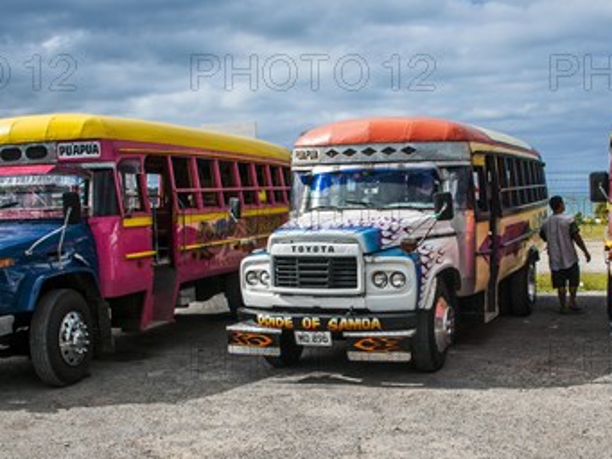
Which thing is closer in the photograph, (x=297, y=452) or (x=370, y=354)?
(x=297, y=452)

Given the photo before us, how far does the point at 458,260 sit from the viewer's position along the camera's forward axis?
9442 mm

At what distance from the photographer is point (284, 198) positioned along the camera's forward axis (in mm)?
15471

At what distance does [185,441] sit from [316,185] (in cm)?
406

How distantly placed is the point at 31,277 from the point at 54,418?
171 cm

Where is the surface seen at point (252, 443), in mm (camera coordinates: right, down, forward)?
(-398, 1591, 6496)

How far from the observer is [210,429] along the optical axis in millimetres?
6991

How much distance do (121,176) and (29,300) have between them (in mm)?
2036

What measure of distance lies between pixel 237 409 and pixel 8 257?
2760 millimetres

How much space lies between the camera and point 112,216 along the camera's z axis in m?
9.98

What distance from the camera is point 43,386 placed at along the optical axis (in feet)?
29.8

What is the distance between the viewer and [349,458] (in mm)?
5998

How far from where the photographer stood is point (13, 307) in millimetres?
8587

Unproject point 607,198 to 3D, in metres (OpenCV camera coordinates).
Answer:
(3.29, -0.35, 9.40)

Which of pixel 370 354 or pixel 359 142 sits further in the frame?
pixel 359 142

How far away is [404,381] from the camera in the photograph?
8.48 m

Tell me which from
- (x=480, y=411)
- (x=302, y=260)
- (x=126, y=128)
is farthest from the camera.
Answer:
(x=126, y=128)

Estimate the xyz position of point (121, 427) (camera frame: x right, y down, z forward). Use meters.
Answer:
(-1.50, 1.61, 7.19)

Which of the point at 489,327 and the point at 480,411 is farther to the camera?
the point at 489,327

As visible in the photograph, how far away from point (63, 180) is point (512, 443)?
5.87 meters

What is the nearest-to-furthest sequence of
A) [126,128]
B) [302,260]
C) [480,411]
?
[480,411], [302,260], [126,128]

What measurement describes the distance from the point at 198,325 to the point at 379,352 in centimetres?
586

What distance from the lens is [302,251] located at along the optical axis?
8.59 meters
